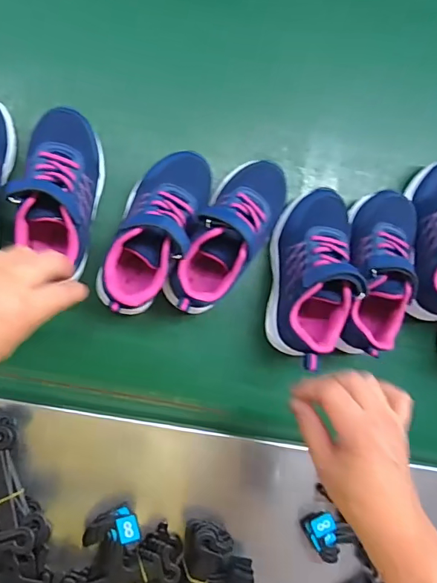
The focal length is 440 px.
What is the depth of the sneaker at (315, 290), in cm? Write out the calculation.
Edges: (322, 187), (310, 371)
Actual size across the line of sight ≈ 18.3 cm
Size in pixels = √((322 - 310)² + (371 - 187)²) = 184 px
Distance = focal length · actual size / size in pixels = 440 · 18.3 / 184 = 43.8 cm
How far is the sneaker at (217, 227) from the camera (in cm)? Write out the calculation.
Edges: (277, 164), (176, 309)
Actual size across the line of sight ≈ 17.1 cm
Size in pixels = √((277 - 176)² + (309 - 164)²) = 177 px
Distance = focal length · actual size / size in pixels = 440 · 17.1 / 177 = 42.5 cm
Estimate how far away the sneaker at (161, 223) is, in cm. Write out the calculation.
Edges: (189, 150), (119, 312)
Actual size across the line of sight ≈ 16.9 cm
Size in pixels = √((189 - 119)² + (312 - 150)²) = 176 px
Distance = focal length · actual size / size in pixels = 440 · 16.9 / 176 = 42.2 cm
